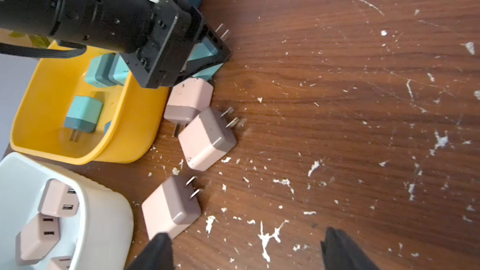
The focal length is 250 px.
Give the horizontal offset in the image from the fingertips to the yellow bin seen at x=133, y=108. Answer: Left 0.118 m.
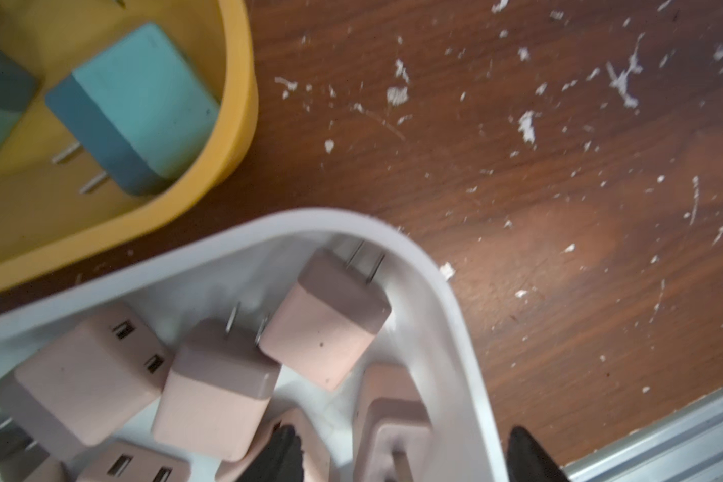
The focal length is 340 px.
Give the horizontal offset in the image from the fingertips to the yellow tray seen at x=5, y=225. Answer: Left 0.159 m.
